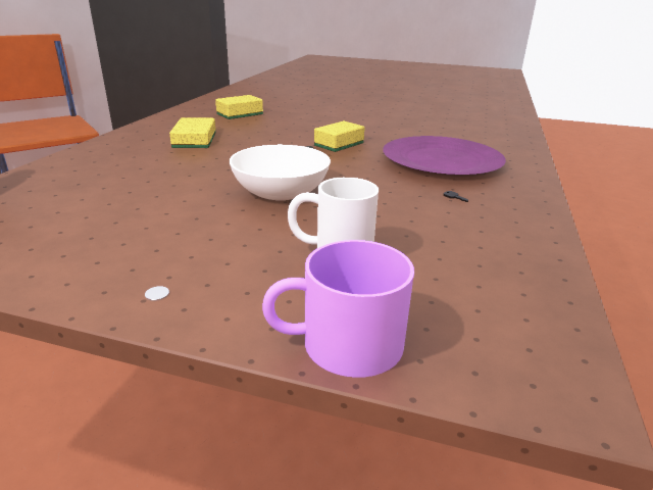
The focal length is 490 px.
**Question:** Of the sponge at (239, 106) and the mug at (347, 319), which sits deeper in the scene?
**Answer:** the sponge

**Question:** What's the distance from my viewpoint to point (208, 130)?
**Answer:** ~940 millimeters

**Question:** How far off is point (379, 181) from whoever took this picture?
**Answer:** ~808 millimeters

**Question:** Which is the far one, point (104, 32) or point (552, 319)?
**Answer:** point (104, 32)

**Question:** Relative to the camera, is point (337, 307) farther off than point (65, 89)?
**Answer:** no

